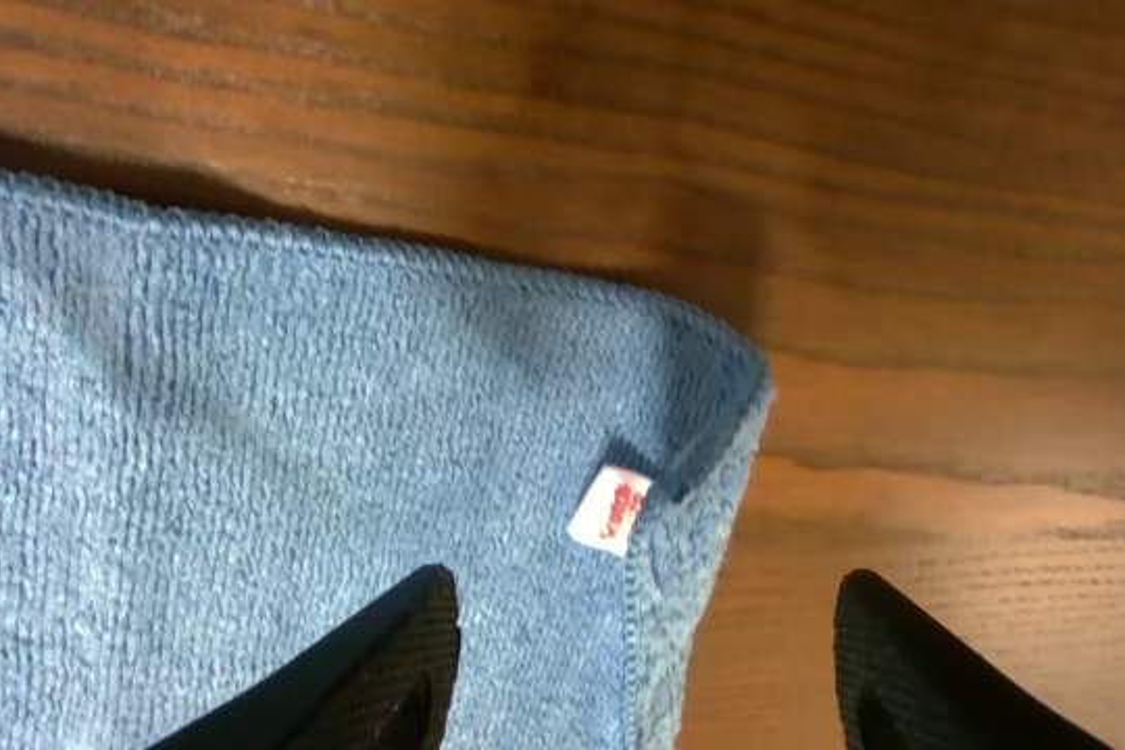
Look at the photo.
Let me know the depth of the cloth located at (296, 376). Tell me briefly.
Answer:
That's 0.122 m.
gripper aperture needed for the white tag located at (611, 507)? Tell me briefly.
Answer:
Maybe 0.013 m.
What's the distance from my viewpoint to the white tag located at (611, 507)? Tell me briefly.
Answer:
Roughly 0.145 m.
